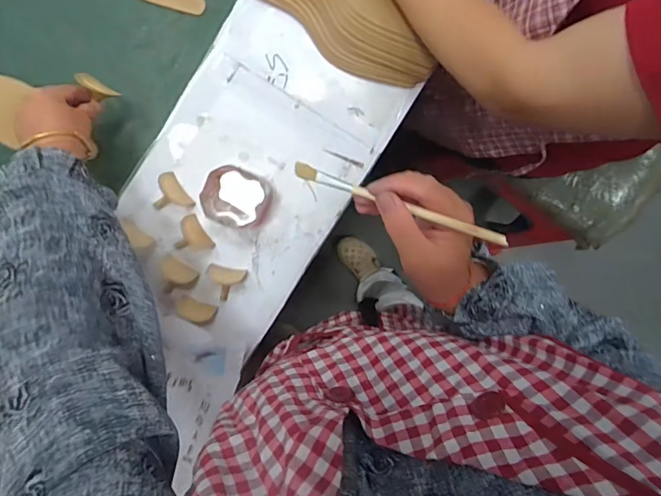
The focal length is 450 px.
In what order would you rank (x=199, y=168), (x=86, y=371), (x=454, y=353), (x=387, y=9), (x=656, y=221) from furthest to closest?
(x=656, y=221) > (x=199, y=168) > (x=387, y=9) > (x=454, y=353) > (x=86, y=371)

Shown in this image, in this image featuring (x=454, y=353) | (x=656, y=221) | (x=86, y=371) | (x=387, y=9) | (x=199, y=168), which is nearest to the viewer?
(x=86, y=371)

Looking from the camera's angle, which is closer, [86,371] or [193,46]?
[86,371]

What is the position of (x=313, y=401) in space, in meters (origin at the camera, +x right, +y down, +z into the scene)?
(-0.013, 0.116, 0.342)

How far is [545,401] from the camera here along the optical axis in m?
0.296

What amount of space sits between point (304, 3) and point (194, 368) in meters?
0.465

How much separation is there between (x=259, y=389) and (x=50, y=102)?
37.7cm

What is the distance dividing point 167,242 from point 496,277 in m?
0.406

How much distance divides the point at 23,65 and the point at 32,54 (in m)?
0.018

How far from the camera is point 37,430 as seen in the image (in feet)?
0.937

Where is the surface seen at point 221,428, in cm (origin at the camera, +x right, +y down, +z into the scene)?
(-8.1, 13.5, 33.8)

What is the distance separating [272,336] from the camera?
133.5cm

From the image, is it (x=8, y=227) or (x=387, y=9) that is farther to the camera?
(x=387, y=9)

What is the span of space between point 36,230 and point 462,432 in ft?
1.223

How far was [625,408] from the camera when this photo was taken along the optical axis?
0.887ft

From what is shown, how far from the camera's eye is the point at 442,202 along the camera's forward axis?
0.323 meters

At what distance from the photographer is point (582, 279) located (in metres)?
1.743

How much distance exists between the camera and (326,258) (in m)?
1.268

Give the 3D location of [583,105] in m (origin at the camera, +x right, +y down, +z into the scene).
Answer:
(0.225, -0.126, 0.396)

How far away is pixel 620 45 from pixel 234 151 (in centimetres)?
41.7

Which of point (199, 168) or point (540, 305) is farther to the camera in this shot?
point (199, 168)

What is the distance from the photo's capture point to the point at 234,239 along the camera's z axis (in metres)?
0.586

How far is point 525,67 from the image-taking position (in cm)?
40.9
